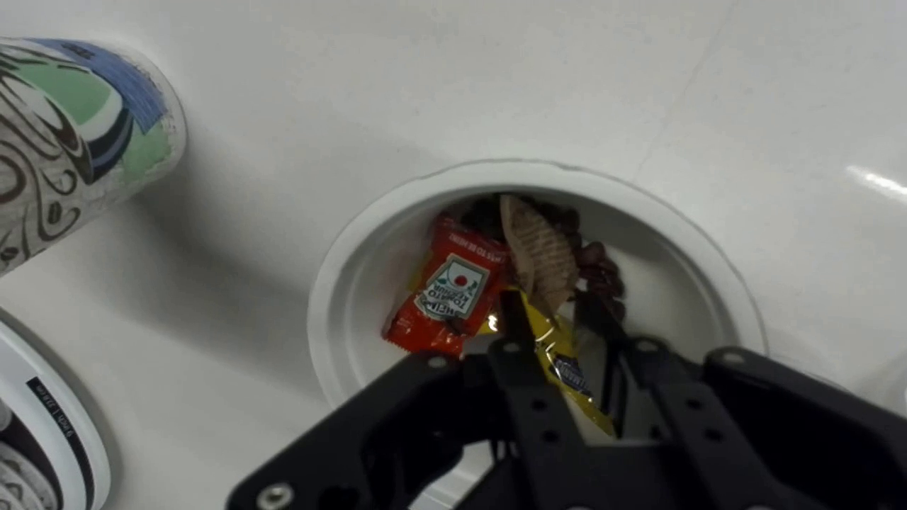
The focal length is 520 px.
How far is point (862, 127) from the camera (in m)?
0.16
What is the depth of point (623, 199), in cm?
13.8
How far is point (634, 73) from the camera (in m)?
0.17
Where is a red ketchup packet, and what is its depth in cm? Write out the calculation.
Pixel: (445, 309)
Edge pixels: (419, 279), (490, 310)
Apparent span = √((490 − 419)² + (310 − 279)²) = 77 px
Physical span ≈ 2.9 cm
Depth = focal length × physical span / apparent span = 520 × 2.9 / 77 = 19.6 cm
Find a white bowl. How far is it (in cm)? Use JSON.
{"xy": [691, 307], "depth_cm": 17.5}
